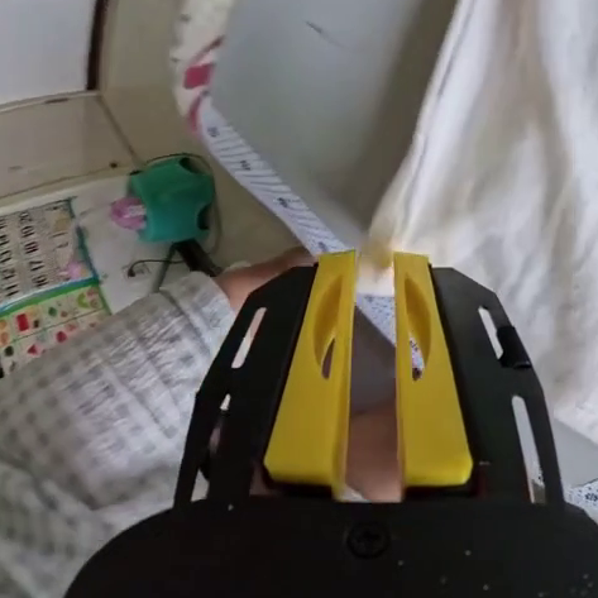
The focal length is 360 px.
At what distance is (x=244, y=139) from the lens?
384 mm

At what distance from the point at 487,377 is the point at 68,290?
1714 mm

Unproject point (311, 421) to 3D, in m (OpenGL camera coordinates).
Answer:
(0.002, -0.025, -0.072)

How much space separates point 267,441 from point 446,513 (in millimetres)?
37

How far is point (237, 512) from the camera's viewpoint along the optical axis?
0.05m

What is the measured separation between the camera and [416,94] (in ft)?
0.76

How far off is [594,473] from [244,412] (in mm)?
368

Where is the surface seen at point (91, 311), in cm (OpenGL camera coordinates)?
(-88.3, -6.4, -141.2)

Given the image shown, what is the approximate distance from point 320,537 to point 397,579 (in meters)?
0.01

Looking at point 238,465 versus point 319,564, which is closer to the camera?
point 319,564

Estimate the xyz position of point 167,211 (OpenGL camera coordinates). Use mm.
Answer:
(-547, 342, -1406)

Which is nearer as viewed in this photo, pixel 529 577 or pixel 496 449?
pixel 529 577

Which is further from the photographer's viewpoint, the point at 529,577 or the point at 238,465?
the point at 238,465

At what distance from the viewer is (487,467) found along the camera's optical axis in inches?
2.24

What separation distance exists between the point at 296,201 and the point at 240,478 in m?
0.33

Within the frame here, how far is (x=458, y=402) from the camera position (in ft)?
0.23

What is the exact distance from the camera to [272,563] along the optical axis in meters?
0.05

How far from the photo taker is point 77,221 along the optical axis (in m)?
1.60

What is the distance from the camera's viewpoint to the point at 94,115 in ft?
6.95

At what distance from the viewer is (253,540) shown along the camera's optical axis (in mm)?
50

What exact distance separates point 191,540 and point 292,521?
0.057ft
